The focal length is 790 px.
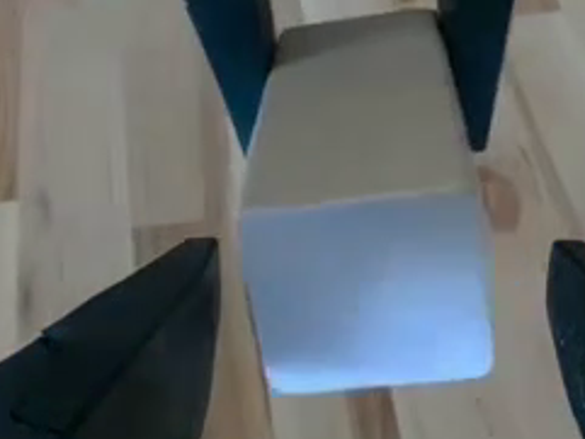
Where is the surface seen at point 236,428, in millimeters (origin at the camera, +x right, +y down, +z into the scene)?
(-19, 73, 287)

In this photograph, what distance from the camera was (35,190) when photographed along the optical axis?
327 mm

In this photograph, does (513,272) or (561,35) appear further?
(561,35)

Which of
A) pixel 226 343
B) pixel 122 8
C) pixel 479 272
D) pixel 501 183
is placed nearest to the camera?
pixel 479 272

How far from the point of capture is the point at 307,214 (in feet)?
0.299

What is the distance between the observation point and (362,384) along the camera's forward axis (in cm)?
10.1

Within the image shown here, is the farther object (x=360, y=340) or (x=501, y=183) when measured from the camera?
(x=501, y=183)

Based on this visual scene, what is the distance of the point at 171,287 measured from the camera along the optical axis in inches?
3.47

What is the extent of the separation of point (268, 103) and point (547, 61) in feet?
0.958

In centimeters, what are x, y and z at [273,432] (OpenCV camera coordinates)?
(-0.6, 7.5, 28.7)

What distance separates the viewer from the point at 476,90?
127 mm

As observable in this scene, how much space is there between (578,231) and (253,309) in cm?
26.4

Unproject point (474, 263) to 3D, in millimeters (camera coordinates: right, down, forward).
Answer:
(21, 5, 92)

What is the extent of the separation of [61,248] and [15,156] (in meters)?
0.049

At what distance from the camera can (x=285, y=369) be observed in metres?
0.100

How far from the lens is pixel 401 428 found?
0.289 meters

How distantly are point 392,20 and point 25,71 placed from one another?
26.3cm

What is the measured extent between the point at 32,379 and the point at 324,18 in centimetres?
33.1

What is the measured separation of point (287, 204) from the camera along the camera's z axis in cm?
9.2

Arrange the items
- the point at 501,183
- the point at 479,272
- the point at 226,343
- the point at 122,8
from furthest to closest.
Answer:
the point at 122,8, the point at 501,183, the point at 226,343, the point at 479,272

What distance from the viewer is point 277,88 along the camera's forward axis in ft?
0.389

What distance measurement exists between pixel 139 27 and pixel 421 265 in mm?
305

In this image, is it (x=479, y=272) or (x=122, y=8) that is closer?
(x=479, y=272)
